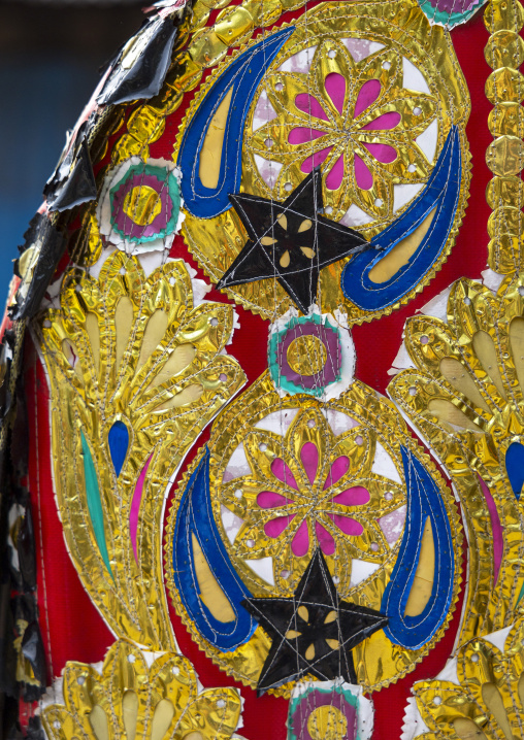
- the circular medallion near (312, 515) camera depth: 573 millimeters
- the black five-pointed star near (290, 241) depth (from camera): 573 millimeters
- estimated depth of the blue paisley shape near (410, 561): 566 millimeters
